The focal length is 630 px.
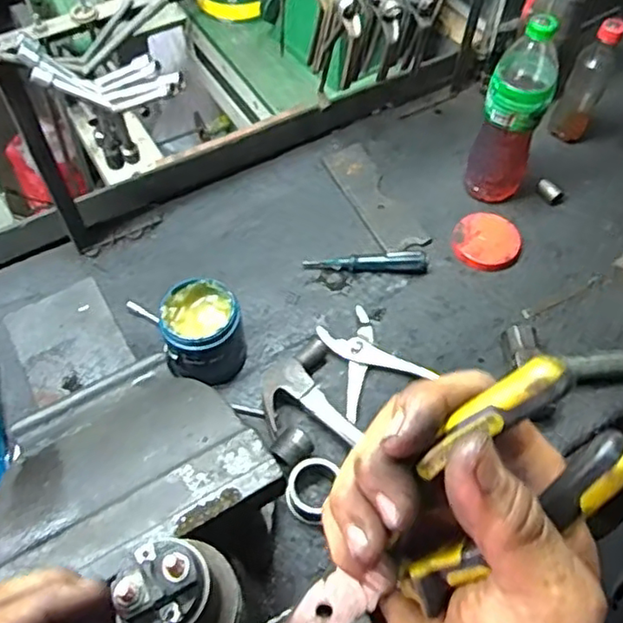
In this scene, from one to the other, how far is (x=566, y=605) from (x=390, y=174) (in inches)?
32.43

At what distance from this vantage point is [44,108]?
1.095 meters

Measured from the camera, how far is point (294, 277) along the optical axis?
87.0 cm

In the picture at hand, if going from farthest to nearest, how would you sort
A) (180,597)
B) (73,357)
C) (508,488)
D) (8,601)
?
(73,357), (180,597), (8,601), (508,488)

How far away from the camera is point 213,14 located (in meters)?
1.232

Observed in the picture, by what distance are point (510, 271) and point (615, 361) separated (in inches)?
7.21

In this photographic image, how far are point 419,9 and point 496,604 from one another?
2.261ft

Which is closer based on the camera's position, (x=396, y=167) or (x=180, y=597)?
(x=180, y=597)

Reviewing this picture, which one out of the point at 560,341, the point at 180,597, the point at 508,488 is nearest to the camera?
the point at 508,488

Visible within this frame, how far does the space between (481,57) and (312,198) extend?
0.376 metres

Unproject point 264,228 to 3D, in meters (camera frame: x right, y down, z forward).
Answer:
(-0.069, -0.120, 0.916)

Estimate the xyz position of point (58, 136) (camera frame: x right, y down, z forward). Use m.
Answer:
(-0.468, -0.324, 1.168)

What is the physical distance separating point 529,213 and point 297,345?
1.322ft

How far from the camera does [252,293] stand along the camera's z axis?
85.6 centimetres

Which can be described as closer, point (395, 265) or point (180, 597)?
point (180, 597)

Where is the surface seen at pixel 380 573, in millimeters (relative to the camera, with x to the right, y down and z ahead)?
(26, 99, 240)

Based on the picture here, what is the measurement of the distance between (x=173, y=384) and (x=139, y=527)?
0.476ft

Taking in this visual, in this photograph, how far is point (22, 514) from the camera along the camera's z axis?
0.442 m

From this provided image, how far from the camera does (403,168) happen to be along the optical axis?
3.181ft

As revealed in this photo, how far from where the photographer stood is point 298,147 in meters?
0.996

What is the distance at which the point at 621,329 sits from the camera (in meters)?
0.848

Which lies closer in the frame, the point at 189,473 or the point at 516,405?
the point at 516,405

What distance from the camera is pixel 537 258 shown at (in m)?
0.883
